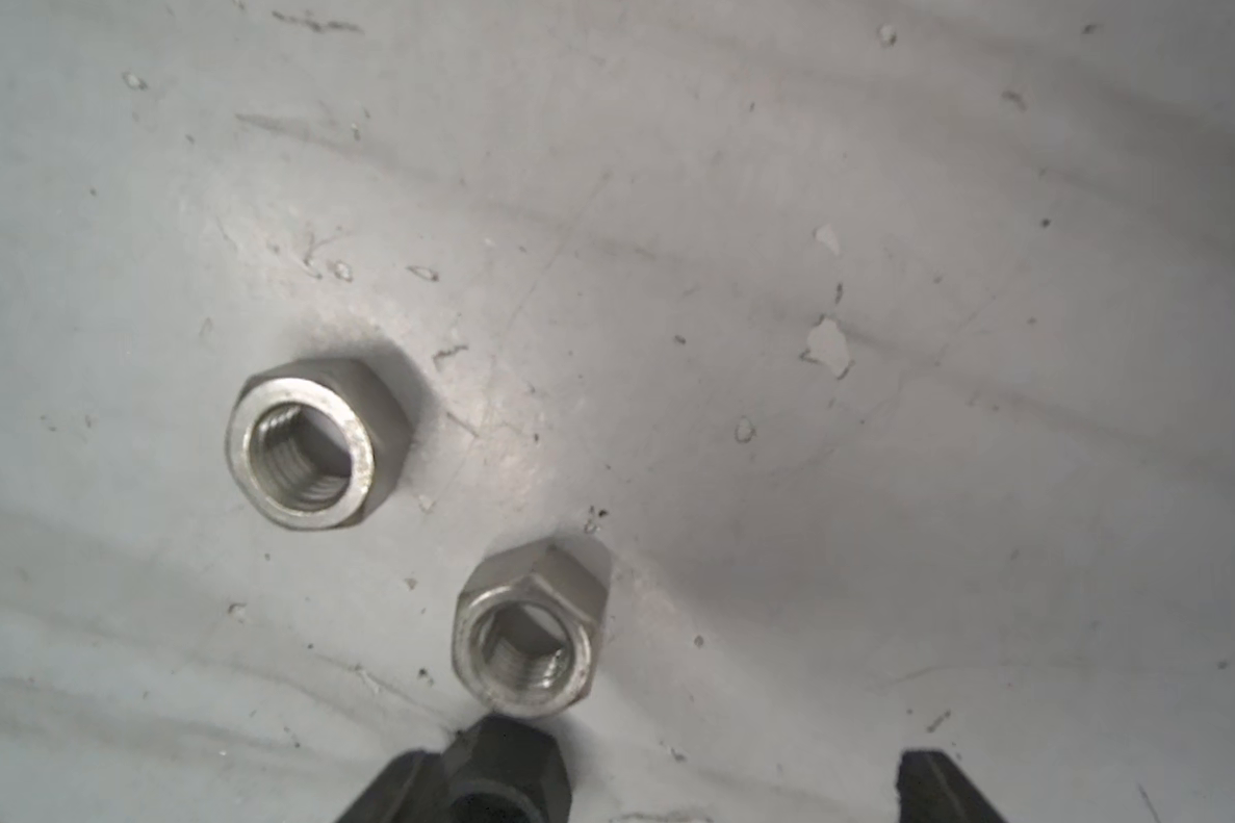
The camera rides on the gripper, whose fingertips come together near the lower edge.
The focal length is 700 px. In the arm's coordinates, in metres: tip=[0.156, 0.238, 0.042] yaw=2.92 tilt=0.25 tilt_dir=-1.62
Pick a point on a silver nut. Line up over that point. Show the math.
Silver nut: pixel (529, 627)
Going straight down, the gripper lands at: (683, 666)
Error right in the picture: about -0.026 m
Error up in the picture: about 0.007 m
Picture right, in the arm's axes = (cos(yaw), sin(yaw)) = (cos(2.92), sin(2.92)) = (-0.976, 0.220)
Picture up, in the arm's axes = (-sin(yaw), cos(yaw)) = (-0.220, -0.976)
Move = error right * picture right + error up * picture up = -0.026 * (-0.976, 0.220) + 0.007 * (-0.220, -0.976) = (0.024, -0.013) m
Goal = tip + move = (0.156, 0.238) + (0.024, -0.013) = (0.180, 0.225) m
Distance to move = sqrt(0.024^2 + (-0.013)^2) = 0.027 m
Lined up to begin with (within 0.02 m)? 0.027 >= 0.02, so no
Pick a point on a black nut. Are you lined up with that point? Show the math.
Black nut: pixel (504, 814)
Going straight down, the gripper lands at: (683, 666)
Error right in the picture: about -0.031 m
Error up in the picture: about -0.023 m
Picture right, in the arm's axes = (cos(yaw), sin(yaw)) = (cos(2.92), sin(2.92)) = (-0.976, 0.220)
Picture up, in the arm's axes = (-sin(yaw), cos(yaw)) = (-0.220, -0.976)
Move = error right * picture right + error up * picture up = -0.031 * (-0.976, 0.220) + (-0.023) * (-0.220, -0.976) = (0.035, 0.016) m
Goal = tip + move = (0.156, 0.238) + (0.035, 0.016) = (0.191, 0.254) m
Distance to move = sqrt(0.035^2 + 0.016^2) = 0.038 m
Lined up (within 0.02 m)? 0.038 >= 0.02, so no
